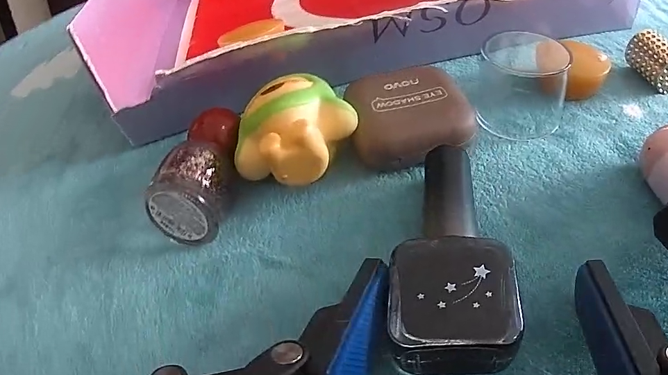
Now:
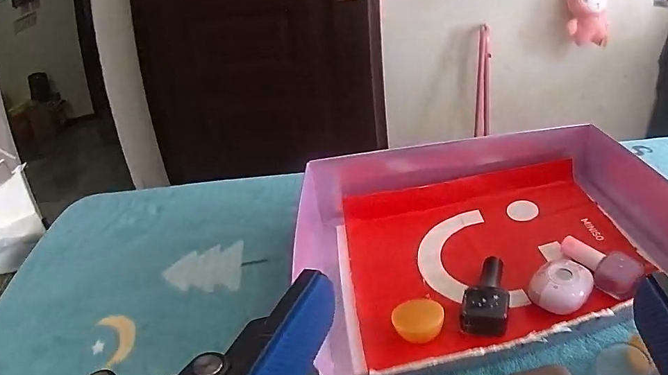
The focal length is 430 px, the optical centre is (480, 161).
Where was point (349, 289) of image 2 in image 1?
[186, 41]
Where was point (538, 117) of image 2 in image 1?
out of view
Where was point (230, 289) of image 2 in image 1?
[67, 77]
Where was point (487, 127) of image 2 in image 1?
out of view
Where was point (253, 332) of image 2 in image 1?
on the gripper
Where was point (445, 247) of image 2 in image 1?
out of view
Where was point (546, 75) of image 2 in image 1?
out of view
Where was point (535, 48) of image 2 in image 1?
out of view
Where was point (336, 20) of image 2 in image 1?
out of view
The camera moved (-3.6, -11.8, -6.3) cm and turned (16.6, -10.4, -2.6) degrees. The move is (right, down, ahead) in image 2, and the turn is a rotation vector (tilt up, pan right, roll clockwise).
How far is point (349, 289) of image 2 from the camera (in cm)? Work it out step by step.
Match in image 1: (186, 41)
Lens distortion: too large to triangulate
Depth by eye ≈ 33.0 cm
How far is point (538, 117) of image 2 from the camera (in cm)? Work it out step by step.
Match in image 1: out of view, so can't triangulate
Depth by eye ≈ 152.2 cm
